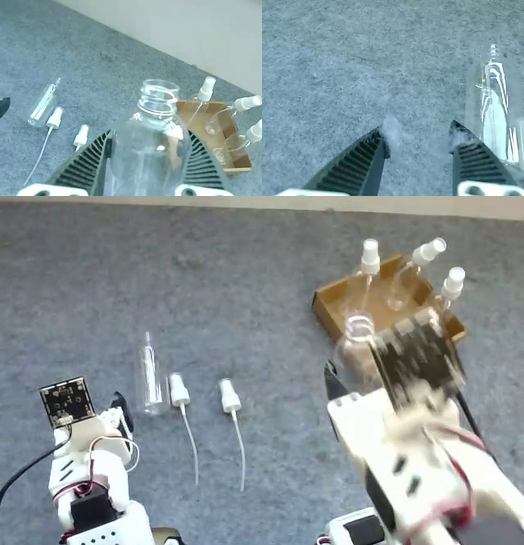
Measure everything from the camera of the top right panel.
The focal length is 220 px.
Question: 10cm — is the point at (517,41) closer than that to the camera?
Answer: No.

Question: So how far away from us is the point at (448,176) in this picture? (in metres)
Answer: ~0.166m.

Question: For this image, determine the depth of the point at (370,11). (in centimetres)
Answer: ~25.9cm.

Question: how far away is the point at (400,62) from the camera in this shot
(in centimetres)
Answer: ~22.0cm.

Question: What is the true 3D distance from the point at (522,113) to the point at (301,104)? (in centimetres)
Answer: ~19.3cm.

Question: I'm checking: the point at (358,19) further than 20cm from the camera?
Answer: Yes.

